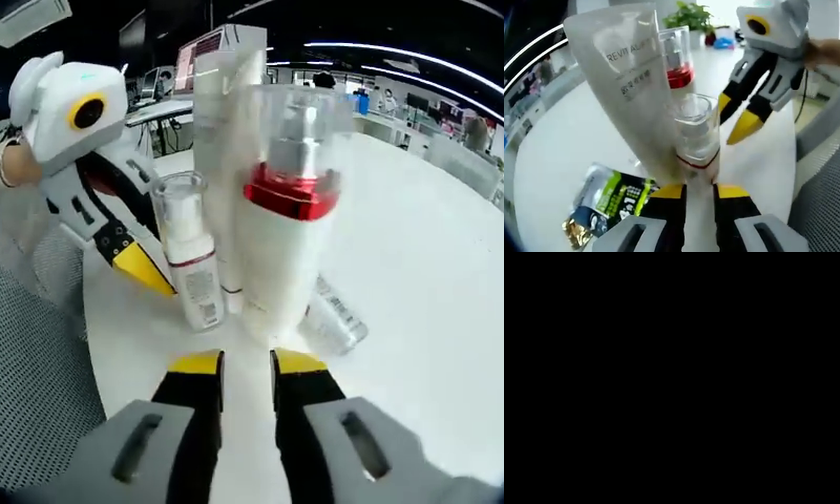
Between the red-collared pump bottle seen at (677, 63) and the tall white tube seen at (630, 76), which is at greater depth?
Answer: red-collared pump bottle
Need depth of the spot at pixel (698, 84) from the camera. Give it in centimeters. Number only.
Answer: 36.4
How far is the spot at pixel (724, 67) beyond the spot at pixel (629, 103) as seen from the camera, in centimeters? Number only.
Answer: 37.7
The spot at pixel (736, 224) — depth, in centimeters? Number only.
Answer: 5.2
Which one is more distant from the lens: the spot at pixel (747, 183) or the spot at pixel (614, 114)?
Answer: spot at pixel (747, 183)
How far back from the lens is the spot at pixel (692, 35), in centimeters? Number only.
Answer: 74.1
Compute the norm of the vector from the red-collared pump bottle seen at (677, 63) to the tall white tube seen at (630, 76). Give it in centimeters. Number only.
Answer: 4.6
